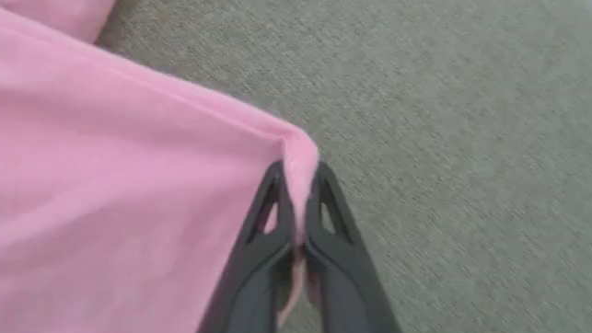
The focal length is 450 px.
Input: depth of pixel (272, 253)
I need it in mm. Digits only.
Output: 76
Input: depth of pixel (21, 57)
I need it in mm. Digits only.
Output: 134
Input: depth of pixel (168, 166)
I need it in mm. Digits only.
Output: 147
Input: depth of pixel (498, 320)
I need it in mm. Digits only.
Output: 207
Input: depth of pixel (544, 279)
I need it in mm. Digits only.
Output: 220
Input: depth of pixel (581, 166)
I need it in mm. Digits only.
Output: 245
